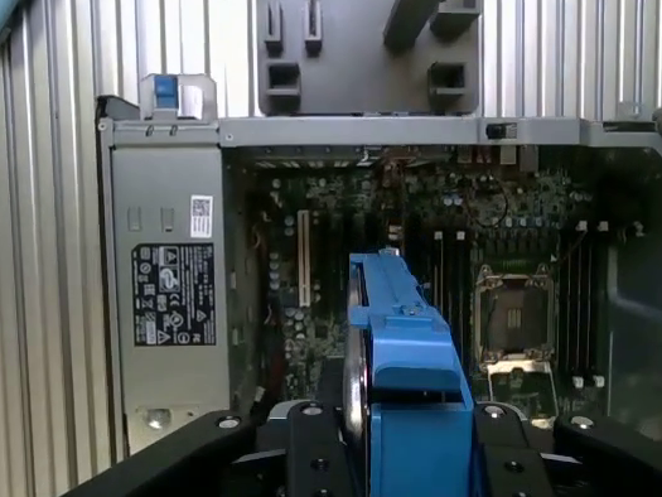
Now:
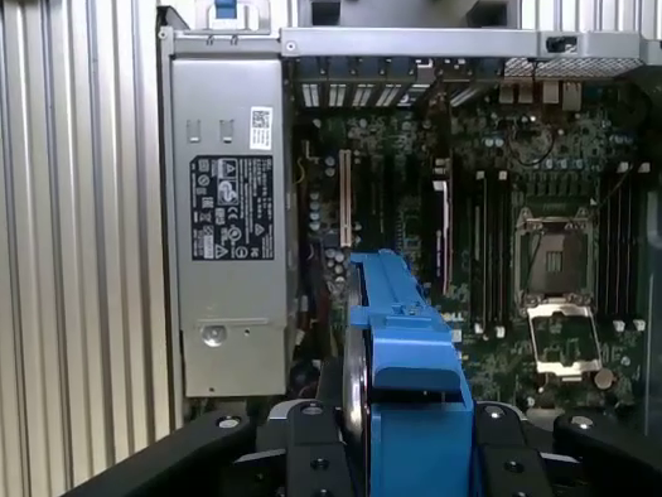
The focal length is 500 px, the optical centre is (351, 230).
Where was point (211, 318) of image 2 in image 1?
[154, 401]
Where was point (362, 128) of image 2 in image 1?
[321, 187]
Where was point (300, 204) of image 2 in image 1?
[260, 265]
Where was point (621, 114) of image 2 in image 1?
[580, 171]
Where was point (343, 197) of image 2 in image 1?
[302, 257]
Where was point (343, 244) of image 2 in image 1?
[302, 303]
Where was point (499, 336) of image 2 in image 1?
hidden
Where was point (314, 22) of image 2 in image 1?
[272, 85]
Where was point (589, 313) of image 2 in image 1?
[549, 369]
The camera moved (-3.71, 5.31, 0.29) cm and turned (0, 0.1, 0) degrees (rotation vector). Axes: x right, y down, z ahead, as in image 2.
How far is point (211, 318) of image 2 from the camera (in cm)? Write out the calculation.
Match in image 1: (154, 401)
Lens distortion: small
Corrected for the turn = (154, 401) rotated by (0, -0.1, 0) degrees = (153, 401)
Parallax in y = 401 - 318 = 83 px
Pixels from centre = 401 - 230 = 171 px
Depth = (focal length * move down - pixels from centre * move ahead) / parallax = (500 * 5.31 - 171 * 0.29) / 83 = (2655 - 49.59) / 83 = 2605.41 / 83 = 31.4 cm
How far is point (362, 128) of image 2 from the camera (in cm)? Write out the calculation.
Match in image 1: (321, 187)
Lens distortion: small
Corrected for the turn = (321, 187) rotated by (0, -0.1, 0) degrees = (320, 187)
Parallax in y = 187 - 128 = 59 px
Pixels from centre = 187 - 230 = -43 px
Depth = (focal length * move down - pixels from centre * move ahead) / parallax = (500 * 5.31 - (-43) * 0.29) / 59 = (2655 - (-12.47)) / 59 = 2667.47 / 59 = 45.2 cm
